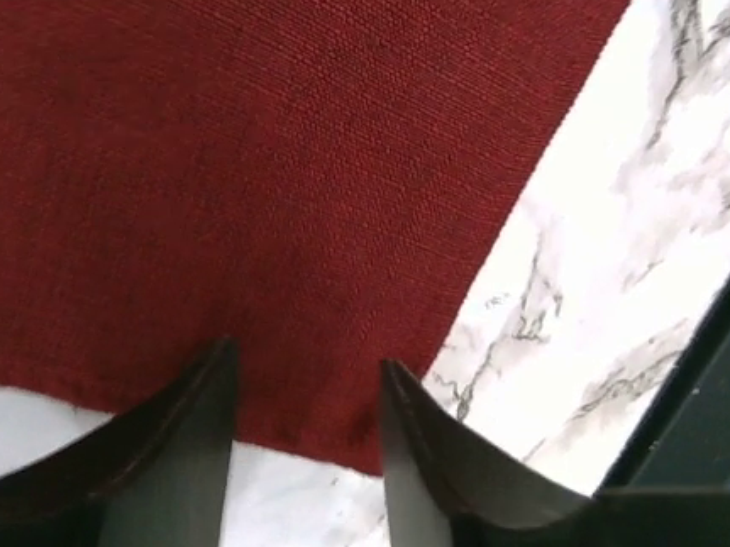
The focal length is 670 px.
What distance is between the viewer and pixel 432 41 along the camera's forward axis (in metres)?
0.138

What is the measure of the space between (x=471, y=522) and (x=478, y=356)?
132mm

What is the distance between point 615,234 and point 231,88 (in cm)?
11.7

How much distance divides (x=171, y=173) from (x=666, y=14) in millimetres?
122

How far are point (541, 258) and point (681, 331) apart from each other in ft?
0.239

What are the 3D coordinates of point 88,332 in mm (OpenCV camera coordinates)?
(-58, 13, 137)

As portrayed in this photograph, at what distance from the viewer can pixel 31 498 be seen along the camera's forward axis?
0.070m

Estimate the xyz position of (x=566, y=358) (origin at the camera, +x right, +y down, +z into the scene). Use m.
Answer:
(0.061, 0.026, 0.205)

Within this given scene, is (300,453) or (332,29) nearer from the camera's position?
(332,29)

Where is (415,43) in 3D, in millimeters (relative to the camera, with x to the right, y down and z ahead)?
(10, -47, 137)

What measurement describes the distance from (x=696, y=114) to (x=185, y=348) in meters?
0.145

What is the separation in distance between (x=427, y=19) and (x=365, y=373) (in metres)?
0.085

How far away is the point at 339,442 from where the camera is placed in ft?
0.575

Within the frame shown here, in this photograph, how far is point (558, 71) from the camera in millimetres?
154

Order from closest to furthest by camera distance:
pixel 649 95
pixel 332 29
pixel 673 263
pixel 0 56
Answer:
pixel 0 56, pixel 332 29, pixel 649 95, pixel 673 263

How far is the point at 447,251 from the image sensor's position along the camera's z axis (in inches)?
6.44

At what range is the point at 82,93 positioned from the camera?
116 millimetres

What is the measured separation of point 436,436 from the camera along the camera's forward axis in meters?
0.097

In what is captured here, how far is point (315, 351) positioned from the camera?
0.161 metres

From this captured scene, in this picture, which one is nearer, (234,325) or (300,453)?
(234,325)

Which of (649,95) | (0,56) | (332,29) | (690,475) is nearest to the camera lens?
(0,56)

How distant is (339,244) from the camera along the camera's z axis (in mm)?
150

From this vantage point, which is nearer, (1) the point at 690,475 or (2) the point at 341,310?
(2) the point at 341,310
